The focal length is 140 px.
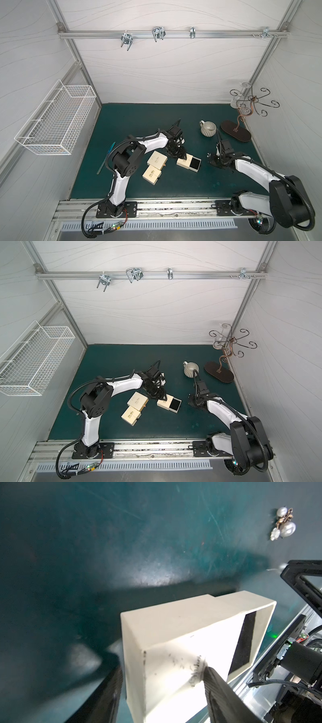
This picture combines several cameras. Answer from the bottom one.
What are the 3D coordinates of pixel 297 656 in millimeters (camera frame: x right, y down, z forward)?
(297, 111, 288)

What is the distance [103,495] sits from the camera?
0.06 metres

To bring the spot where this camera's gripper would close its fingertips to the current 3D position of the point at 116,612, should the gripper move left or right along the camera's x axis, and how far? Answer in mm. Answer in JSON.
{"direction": "left", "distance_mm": 31}

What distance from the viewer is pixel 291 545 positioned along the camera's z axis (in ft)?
0.56

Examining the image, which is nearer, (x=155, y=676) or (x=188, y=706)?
(x=155, y=676)

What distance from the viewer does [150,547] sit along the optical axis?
0.08 m

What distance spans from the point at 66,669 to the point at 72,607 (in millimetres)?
39

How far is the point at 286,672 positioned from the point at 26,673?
0.54 m

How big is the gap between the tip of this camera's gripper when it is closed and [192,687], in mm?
22

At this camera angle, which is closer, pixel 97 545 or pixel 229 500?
pixel 97 545

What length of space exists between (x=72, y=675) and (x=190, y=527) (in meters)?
0.12

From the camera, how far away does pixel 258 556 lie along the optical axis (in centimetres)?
14.2

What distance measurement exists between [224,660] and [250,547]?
0.10 meters

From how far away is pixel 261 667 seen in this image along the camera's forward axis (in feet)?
0.94

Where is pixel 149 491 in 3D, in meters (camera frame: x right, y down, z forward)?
(-0.006, -0.055, 0.071)

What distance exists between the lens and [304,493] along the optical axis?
14.4 centimetres

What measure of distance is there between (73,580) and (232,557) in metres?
0.12

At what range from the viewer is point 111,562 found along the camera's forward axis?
7.4cm

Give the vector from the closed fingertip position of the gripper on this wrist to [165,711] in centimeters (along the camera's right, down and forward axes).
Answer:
(0.0, 2.0, -0.5)

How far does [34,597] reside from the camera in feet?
0.21

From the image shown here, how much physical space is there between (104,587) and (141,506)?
1.80 inches

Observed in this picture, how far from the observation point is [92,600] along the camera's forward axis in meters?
0.08

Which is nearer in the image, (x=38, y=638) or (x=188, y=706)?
(x=38, y=638)

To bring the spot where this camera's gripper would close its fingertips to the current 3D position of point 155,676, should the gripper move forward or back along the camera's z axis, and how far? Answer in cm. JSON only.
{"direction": "back", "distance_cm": 2.0}

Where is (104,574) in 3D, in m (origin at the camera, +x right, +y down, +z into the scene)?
(-0.031, -0.015, 0.075)
